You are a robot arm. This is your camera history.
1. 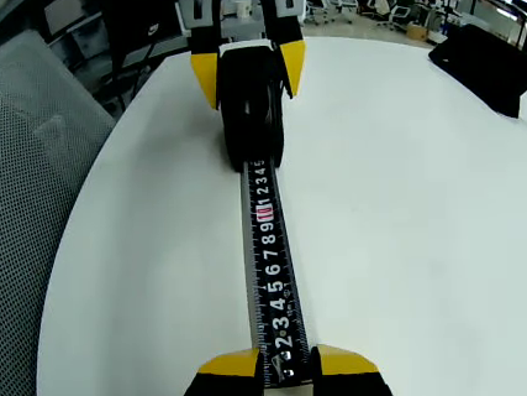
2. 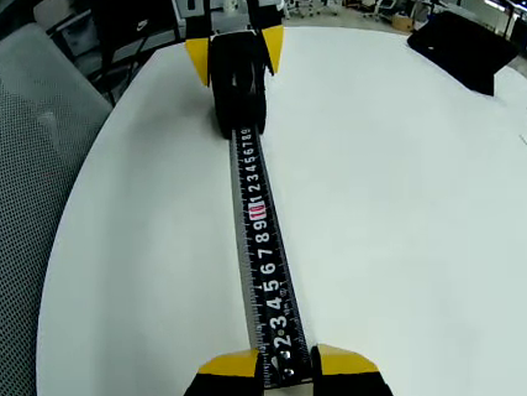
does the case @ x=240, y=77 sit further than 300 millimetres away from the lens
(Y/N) N
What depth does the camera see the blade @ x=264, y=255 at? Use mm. 143 millimetres
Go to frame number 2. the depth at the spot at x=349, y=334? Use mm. 120 millimetres
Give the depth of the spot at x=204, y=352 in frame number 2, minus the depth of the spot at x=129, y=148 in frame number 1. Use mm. -136 millimetres
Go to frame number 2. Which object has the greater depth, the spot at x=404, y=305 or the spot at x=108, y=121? the spot at x=108, y=121
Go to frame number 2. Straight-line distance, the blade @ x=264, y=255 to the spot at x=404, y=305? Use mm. 87 millimetres
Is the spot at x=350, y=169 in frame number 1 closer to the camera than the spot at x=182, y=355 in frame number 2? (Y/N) N
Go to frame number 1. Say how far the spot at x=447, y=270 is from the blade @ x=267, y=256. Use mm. 119 millimetres
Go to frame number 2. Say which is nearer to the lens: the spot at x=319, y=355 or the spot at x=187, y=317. the spot at x=319, y=355
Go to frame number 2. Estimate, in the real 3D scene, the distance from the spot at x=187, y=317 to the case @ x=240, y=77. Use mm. 175 millimetres
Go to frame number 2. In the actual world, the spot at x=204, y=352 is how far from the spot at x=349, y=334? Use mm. 78 millimetres
